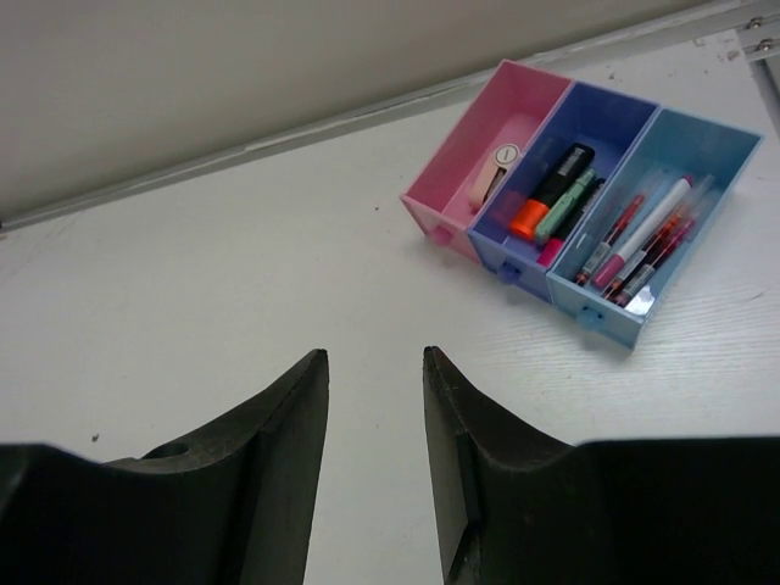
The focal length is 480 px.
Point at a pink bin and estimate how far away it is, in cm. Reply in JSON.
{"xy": [513, 106], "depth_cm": 49.0}
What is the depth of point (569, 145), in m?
0.456
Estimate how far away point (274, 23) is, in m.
0.484
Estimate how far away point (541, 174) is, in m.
0.443
